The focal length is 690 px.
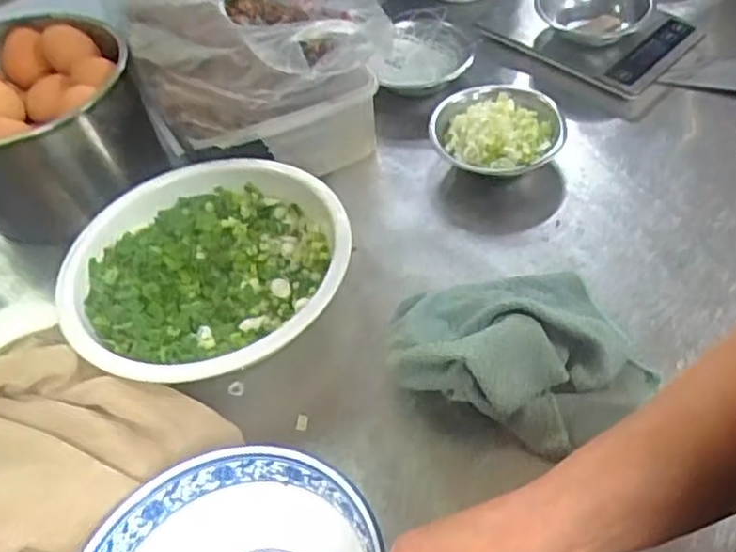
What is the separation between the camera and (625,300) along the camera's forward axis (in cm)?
55.1

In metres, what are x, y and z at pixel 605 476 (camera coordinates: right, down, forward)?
(0.113, 0.095, 0.312)

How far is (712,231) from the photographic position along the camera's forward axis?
566 mm

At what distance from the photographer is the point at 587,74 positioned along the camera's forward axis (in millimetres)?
745

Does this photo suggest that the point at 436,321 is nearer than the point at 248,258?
Yes

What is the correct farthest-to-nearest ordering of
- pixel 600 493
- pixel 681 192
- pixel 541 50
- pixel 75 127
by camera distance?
pixel 541 50 → pixel 75 127 → pixel 681 192 → pixel 600 493

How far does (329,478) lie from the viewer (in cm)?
42.1

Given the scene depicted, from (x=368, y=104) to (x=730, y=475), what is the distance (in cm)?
48.6

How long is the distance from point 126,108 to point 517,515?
546mm

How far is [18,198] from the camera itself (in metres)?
0.674

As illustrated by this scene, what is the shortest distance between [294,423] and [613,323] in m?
0.262

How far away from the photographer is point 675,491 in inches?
12.29

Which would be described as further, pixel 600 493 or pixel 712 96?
pixel 712 96

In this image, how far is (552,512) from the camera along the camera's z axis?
30.3cm

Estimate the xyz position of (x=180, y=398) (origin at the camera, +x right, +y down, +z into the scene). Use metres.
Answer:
(-0.129, 0.087, 0.517)

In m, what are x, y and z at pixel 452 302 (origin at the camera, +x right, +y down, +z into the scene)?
(0.066, 0.020, 0.520)

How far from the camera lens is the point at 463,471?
0.494 meters

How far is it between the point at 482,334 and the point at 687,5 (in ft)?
1.980

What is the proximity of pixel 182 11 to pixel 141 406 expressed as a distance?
13.89 inches

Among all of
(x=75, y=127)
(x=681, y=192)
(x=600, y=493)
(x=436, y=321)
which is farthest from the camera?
(x=75, y=127)

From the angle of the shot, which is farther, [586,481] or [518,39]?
[518,39]

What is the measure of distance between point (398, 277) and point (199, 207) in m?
0.188

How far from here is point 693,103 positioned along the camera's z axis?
2.314ft
